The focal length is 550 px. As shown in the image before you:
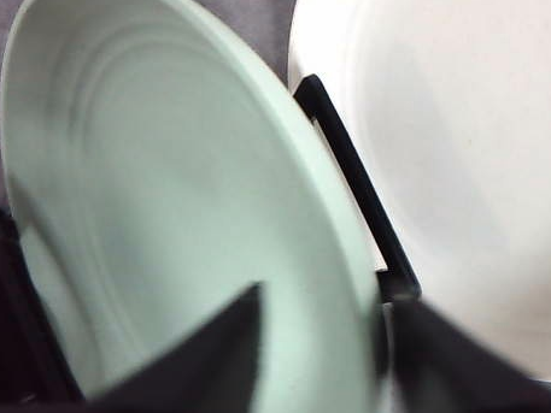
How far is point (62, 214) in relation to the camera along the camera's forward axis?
255 mm

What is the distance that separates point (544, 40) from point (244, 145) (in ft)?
0.391

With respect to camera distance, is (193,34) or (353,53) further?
(353,53)

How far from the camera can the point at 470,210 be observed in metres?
0.244

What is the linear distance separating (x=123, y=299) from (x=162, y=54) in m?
0.123

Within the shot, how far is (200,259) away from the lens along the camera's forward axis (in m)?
0.214

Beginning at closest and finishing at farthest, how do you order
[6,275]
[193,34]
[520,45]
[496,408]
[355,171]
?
[496,408], [193,34], [520,45], [355,171], [6,275]

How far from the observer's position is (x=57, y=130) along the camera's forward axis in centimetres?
23.6

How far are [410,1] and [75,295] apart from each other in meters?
0.200

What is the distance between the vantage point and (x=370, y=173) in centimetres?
27.5

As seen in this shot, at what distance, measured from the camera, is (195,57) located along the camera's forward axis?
0.164m

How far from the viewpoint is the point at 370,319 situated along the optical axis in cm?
12.5

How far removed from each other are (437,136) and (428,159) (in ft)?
0.041

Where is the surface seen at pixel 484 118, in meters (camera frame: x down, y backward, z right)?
(-0.037, -0.225, 0.089)

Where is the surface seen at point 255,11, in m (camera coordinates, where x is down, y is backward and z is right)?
(-0.116, -0.325, -0.012)

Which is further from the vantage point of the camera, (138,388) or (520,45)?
(520,45)

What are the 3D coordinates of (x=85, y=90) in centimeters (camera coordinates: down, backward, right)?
(-4.5, -21.7, -7.3)

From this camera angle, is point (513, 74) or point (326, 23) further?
point (326, 23)

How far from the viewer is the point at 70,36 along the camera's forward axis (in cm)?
20.0

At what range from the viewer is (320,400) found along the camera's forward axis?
16.9 cm

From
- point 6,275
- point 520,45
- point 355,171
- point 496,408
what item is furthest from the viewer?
point 6,275

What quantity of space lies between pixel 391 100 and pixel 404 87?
10mm

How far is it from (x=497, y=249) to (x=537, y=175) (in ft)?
0.135
